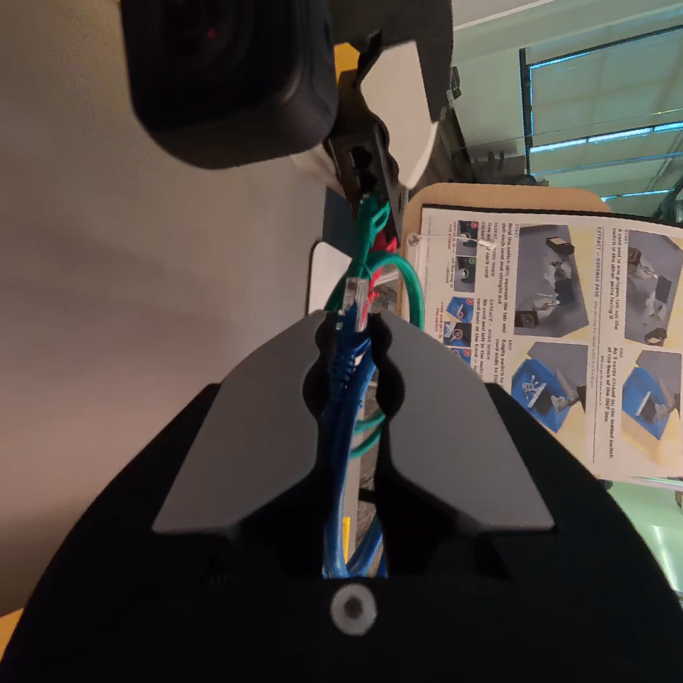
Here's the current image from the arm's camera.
Of pixel (488,681) and pixel (189,262), the more remote from the camera is pixel (189,262).
Looking through the camera, pixel (249,612) is about 5.1 cm away.
Looking through the camera, pixel (287,335) is about 11.3 cm away.
The camera is separated from pixel (571,31) by 270.1 cm.
